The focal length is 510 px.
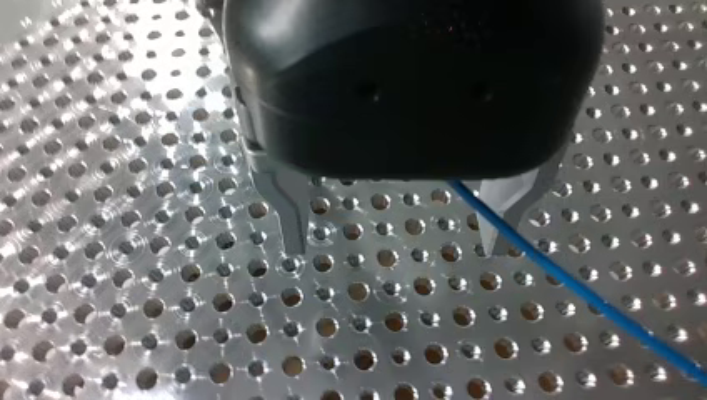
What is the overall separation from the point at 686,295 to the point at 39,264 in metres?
0.277

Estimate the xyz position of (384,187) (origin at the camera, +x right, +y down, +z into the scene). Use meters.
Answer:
(0.012, -0.013, 0.238)

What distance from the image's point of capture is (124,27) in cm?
28.5

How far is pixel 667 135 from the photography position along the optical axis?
25.2 cm

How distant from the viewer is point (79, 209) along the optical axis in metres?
0.233

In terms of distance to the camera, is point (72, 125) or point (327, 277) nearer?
point (327, 277)

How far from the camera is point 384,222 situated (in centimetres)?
23.0

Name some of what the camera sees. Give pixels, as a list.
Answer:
- blue cable [587, 295]

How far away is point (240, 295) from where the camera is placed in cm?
21.4

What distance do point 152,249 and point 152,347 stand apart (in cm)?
4.4

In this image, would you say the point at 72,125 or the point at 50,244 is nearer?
the point at 50,244

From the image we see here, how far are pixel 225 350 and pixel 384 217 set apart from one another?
3.48 inches

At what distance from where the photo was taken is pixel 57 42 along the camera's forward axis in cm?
27.9

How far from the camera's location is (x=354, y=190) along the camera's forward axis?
0.778 feet

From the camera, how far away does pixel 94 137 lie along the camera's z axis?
251mm

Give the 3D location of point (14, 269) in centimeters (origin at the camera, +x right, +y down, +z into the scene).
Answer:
(-14.9, 2.3, 22.0)

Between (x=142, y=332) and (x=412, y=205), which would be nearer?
(x=142, y=332)

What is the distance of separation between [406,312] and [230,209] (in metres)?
0.093
